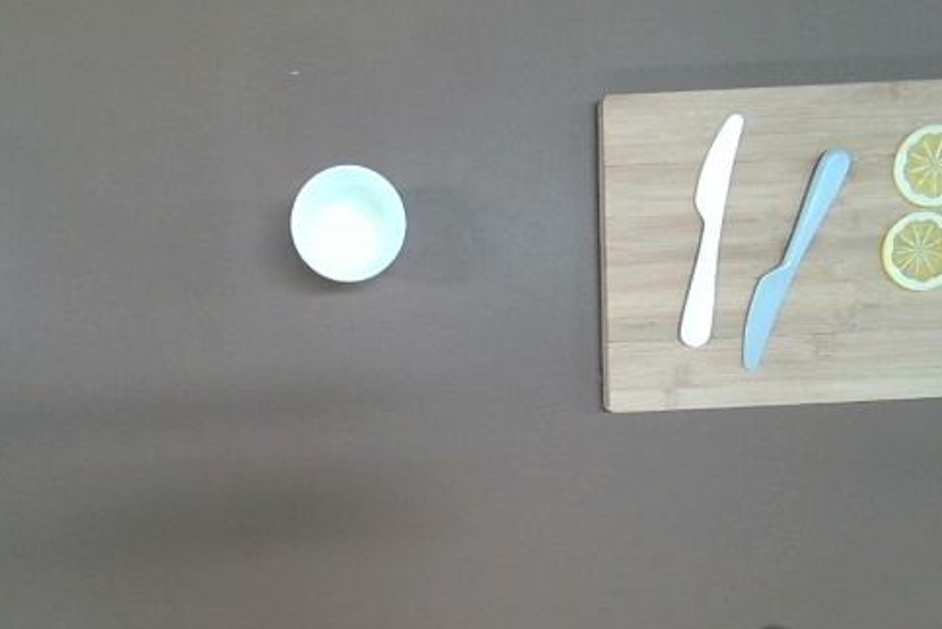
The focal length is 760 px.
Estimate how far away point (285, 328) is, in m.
0.589
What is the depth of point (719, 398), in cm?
58.3
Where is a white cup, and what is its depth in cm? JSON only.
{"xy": [349, 219], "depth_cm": 56.5}
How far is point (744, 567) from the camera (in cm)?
60.9
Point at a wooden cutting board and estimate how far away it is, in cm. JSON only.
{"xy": [855, 335], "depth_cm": 57.9}
